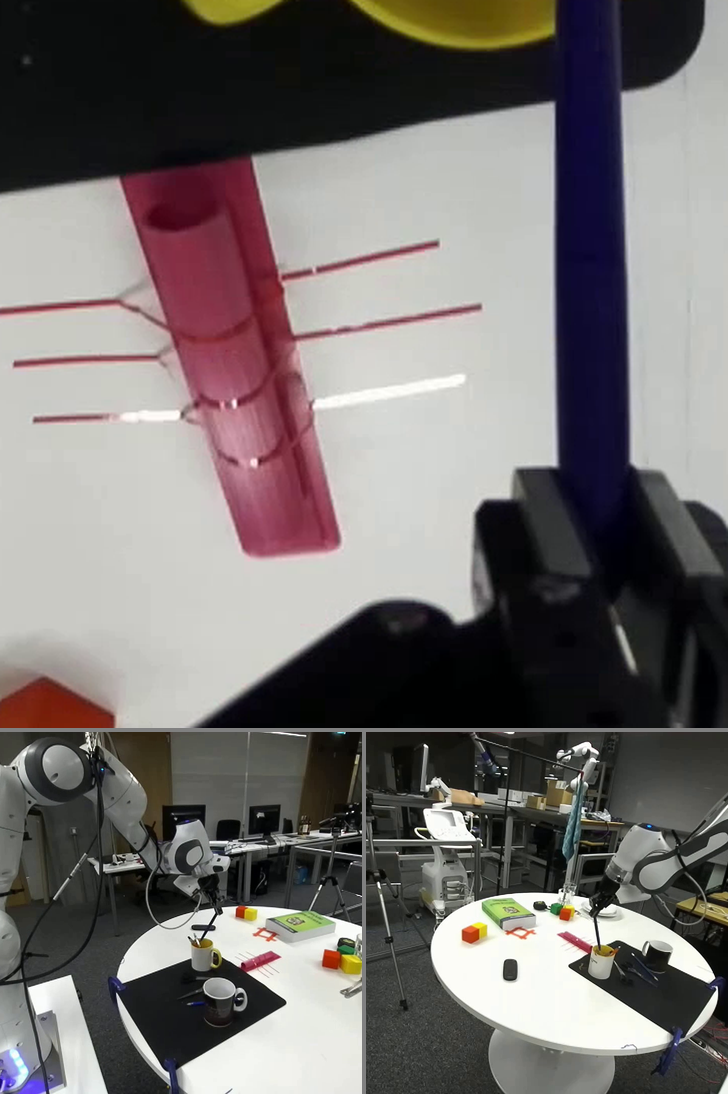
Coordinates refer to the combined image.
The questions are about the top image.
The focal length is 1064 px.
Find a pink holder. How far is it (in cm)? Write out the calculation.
Location: (230, 365)
Endpoints: (182, 375), (295, 346)
Span in pixels = √((295 - 182)² + (375 - 346)²) = 117 px
Physical span ≈ 4.4 cm
Distance from the camera = focal length · physical span / span in pixels = 1064 · 4.4 / 117 = 40.0 cm
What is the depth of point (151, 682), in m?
0.538
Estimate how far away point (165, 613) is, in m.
0.502
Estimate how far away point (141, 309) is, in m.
0.384
